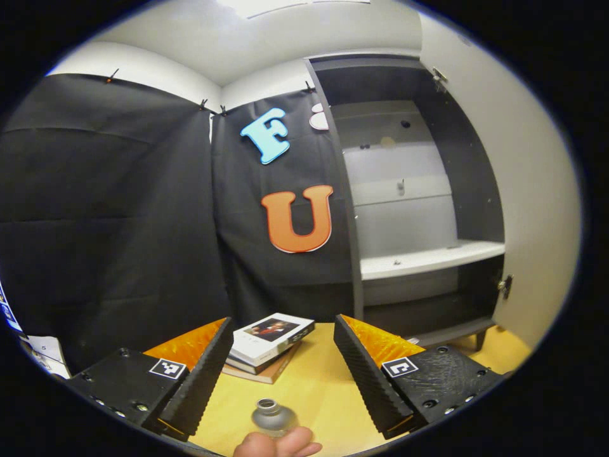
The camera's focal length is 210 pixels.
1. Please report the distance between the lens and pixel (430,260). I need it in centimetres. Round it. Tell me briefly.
The camera is 33cm from pixel (430,260).
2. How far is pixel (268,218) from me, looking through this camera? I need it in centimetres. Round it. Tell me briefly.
It's 87cm away.
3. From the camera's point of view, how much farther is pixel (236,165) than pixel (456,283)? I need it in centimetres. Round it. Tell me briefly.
42cm.
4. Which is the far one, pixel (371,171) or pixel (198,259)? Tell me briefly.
My answer is pixel (198,259).
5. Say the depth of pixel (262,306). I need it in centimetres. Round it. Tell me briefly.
85cm, roughly.
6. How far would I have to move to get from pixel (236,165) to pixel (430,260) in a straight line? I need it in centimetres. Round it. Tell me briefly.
I get 93cm.
